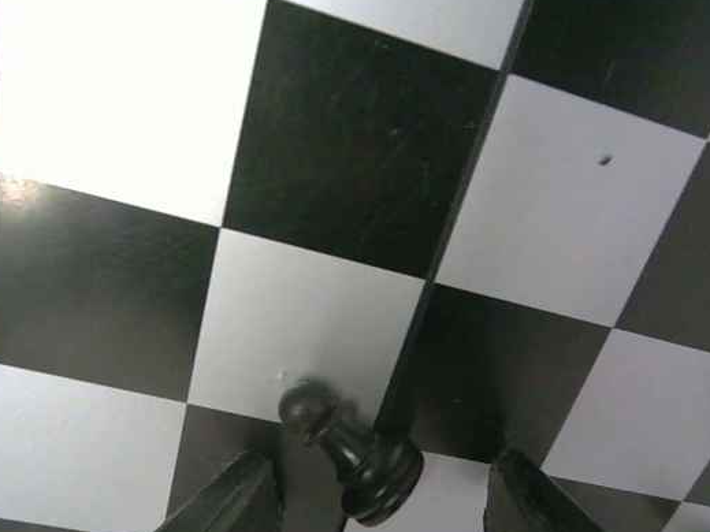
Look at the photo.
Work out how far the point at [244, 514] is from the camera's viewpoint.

6.9 cm

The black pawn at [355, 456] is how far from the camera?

8.4 cm

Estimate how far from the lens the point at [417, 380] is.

8.9 cm

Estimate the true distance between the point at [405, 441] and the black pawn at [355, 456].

0.9 cm

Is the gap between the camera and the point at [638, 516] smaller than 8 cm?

No

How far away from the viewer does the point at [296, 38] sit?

7.0 cm

